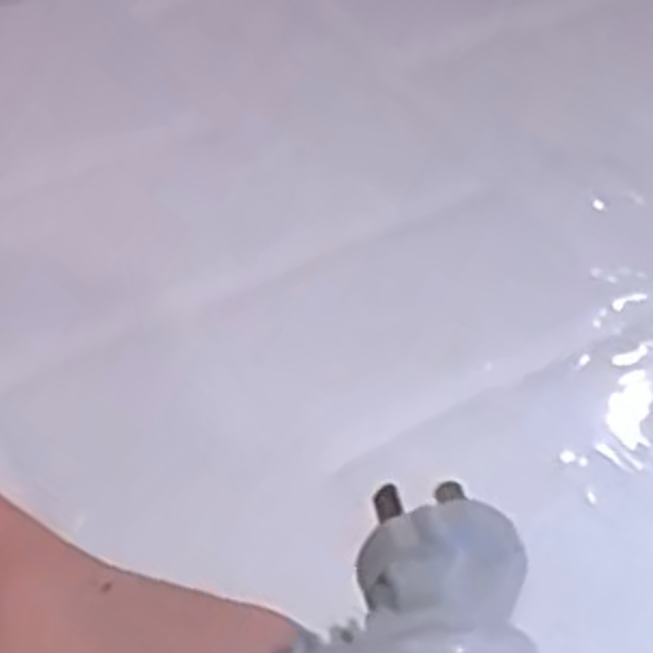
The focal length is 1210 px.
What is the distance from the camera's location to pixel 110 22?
0.734 metres

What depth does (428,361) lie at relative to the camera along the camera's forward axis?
0.601 meters

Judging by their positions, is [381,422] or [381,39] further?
[381,39]

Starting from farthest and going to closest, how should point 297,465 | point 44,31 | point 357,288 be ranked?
point 44,31 → point 357,288 → point 297,465

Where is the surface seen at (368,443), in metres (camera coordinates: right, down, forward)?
(0.019, 0.054, 0.564)

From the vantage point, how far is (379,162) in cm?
69.4

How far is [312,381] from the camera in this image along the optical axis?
0.582 metres

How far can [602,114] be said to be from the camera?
2.385 feet

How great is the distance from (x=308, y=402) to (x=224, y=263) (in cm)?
9.6

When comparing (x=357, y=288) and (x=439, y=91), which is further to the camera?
(x=439, y=91)

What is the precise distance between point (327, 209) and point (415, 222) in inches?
1.92

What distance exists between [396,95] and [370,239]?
0.381 ft

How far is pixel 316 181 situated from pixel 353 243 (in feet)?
0.161

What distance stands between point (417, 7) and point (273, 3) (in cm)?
9.4

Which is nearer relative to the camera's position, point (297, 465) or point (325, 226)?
point (297, 465)

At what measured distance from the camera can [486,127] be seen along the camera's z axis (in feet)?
2.346

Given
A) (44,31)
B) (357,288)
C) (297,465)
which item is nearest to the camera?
(297,465)

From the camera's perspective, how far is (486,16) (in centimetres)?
78.5

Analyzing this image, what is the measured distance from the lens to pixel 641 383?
1.976 ft

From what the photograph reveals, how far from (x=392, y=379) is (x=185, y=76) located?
0.800 ft

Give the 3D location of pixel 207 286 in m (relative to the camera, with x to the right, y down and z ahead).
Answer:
(-0.061, -0.020, 0.616)

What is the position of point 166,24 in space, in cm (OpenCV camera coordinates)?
(-9.9, -18.7, 74.1)

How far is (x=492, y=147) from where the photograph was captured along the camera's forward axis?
70.4 centimetres
